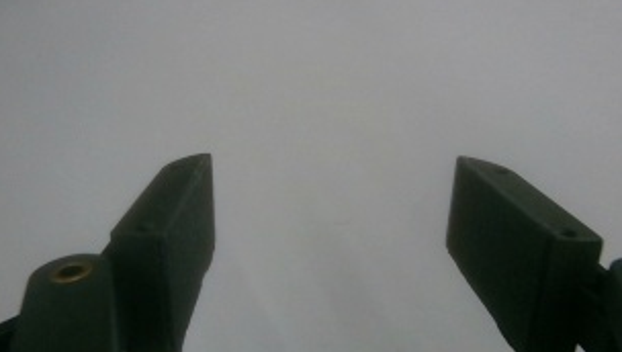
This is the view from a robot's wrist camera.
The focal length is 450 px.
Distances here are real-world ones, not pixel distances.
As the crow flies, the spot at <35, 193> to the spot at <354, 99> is 17.9 cm.
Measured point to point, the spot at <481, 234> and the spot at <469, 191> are 1.0 cm apart.
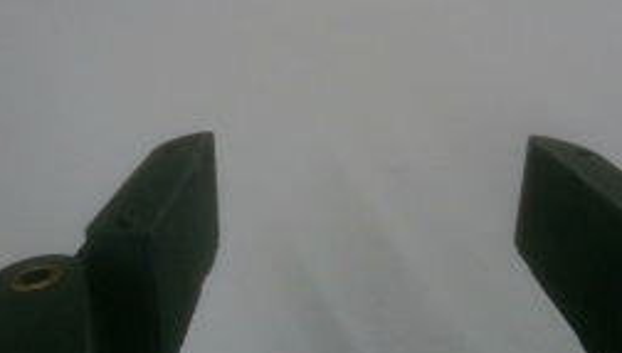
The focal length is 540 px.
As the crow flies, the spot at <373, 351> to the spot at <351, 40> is 13.5 cm.
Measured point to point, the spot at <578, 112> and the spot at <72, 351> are 21.9 cm apart.
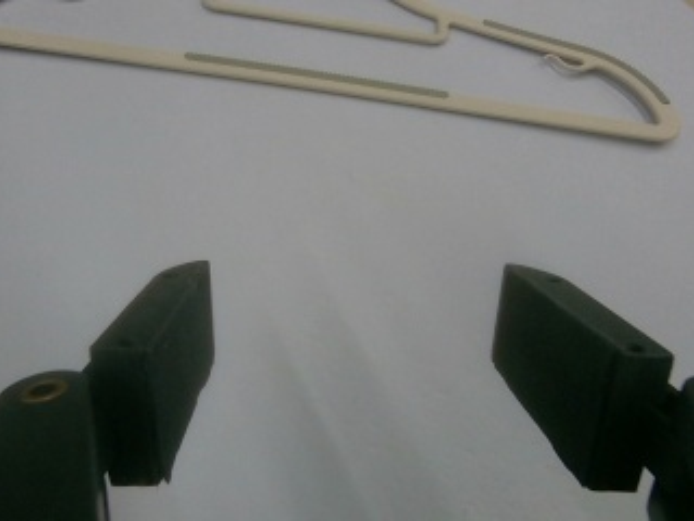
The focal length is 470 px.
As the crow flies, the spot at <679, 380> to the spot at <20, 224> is 29.3 cm.
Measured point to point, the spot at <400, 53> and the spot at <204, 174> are 14.7 cm apart.
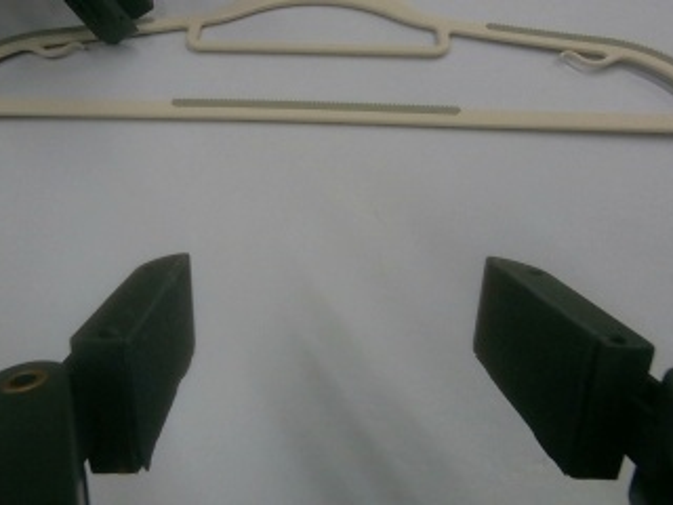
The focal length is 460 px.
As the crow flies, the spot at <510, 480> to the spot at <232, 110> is 20.3 cm.
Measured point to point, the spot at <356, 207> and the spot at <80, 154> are 13.9 cm apart.
